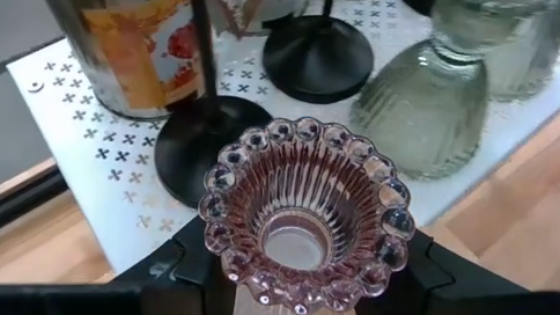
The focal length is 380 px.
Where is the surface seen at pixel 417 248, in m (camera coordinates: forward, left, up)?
(0.074, -0.026, -0.017)

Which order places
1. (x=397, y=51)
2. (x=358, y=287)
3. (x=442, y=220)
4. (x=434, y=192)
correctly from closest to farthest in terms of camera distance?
(x=358, y=287) < (x=434, y=192) < (x=397, y=51) < (x=442, y=220)

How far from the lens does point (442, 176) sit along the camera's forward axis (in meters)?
0.198

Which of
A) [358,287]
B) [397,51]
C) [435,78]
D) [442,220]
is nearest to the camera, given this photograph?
[358,287]

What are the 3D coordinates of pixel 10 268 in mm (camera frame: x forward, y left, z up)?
(312, 236, -97)

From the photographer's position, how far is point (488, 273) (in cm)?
6.5

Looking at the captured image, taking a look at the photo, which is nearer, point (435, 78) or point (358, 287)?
point (358, 287)

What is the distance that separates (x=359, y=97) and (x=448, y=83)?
2.06 inches

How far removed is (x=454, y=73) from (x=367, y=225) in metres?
0.124

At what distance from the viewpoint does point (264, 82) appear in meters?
0.228

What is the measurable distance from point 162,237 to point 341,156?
0.127m

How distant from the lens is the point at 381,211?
0.236ft

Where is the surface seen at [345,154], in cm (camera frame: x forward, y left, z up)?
(7.7, -1.3, 0.1)

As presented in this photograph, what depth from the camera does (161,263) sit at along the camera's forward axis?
0.215 feet

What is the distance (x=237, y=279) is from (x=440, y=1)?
143 mm

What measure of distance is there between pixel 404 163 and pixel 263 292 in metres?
0.146

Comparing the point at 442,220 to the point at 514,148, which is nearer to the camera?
the point at 514,148

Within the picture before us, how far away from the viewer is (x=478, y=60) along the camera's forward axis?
165mm

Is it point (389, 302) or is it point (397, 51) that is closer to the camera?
point (389, 302)

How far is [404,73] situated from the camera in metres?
0.182

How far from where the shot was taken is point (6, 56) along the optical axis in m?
1.594

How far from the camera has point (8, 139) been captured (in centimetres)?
137.2

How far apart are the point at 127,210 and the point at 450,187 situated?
165 mm
